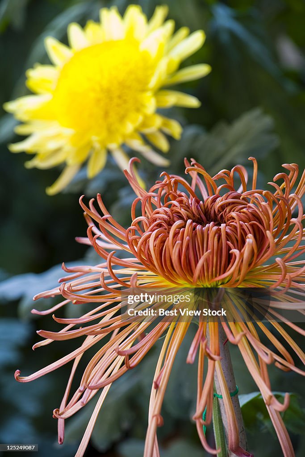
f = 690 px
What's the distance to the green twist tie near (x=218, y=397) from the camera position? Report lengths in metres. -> 0.305 m.
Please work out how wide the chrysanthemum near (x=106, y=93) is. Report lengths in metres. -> 0.152 m.
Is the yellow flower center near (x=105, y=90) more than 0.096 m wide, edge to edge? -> Nope.
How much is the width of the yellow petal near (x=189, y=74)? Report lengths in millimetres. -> 10 mm.
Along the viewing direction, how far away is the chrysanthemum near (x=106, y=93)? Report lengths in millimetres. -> 468 mm.
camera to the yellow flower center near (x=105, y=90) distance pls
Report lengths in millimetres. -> 467 mm.
